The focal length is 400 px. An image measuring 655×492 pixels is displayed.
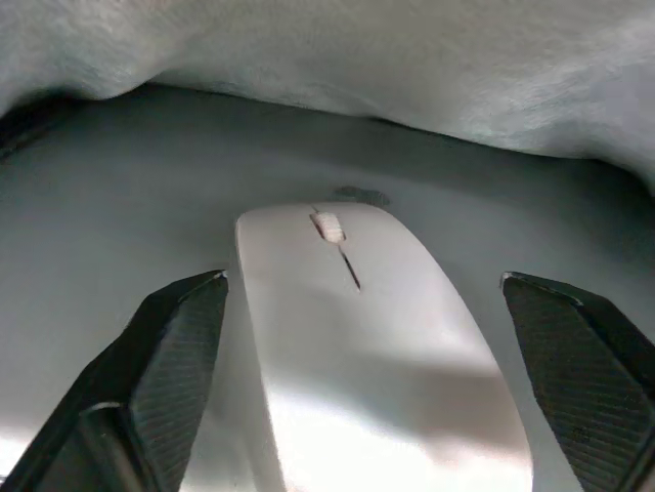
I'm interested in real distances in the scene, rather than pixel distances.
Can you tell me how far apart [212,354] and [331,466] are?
3.8cm

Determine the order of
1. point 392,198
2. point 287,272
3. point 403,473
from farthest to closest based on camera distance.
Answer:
point 392,198 > point 287,272 > point 403,473

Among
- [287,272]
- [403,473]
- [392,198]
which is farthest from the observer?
[392,198]

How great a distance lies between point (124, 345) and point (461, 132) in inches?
6.34

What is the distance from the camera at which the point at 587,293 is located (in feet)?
0.261

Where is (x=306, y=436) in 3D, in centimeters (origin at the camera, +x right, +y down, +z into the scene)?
(-0.4, 3.6, 7.5)

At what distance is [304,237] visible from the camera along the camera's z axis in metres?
0.116

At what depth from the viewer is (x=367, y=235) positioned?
122 mm

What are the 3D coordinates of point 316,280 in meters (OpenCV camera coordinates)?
(-0.003, 0.009, 0.102)

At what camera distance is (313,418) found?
0.077 metres

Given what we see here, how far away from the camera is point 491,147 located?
7.92 inches

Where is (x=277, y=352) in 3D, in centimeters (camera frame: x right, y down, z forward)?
(-1.1, 2.3, 8.6)

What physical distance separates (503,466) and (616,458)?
2.1 centimetres

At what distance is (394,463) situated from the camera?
7.5 cm

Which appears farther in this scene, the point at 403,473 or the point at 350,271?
the point at 350,271

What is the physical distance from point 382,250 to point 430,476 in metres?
0.059

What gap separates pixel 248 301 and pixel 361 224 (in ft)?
0.153

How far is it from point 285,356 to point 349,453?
0.023 metres

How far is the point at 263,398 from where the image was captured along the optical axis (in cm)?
8.0

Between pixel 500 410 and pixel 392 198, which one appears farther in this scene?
pixel 392 198

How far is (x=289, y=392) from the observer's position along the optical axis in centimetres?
8.0

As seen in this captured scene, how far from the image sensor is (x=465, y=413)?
81 millimetres
